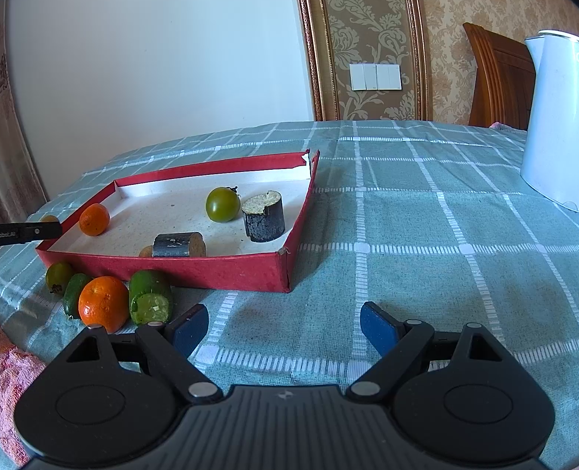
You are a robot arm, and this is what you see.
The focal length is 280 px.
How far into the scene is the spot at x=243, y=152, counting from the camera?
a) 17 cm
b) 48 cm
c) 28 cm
b
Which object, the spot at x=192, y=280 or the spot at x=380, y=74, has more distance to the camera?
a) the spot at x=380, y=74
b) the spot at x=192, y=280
a
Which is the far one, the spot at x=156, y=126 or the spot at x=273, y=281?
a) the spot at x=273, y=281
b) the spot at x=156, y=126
b
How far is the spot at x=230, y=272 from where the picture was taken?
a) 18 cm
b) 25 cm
a
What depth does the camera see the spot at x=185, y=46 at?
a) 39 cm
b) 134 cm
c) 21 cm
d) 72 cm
d
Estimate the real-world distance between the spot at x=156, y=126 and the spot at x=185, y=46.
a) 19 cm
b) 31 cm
b
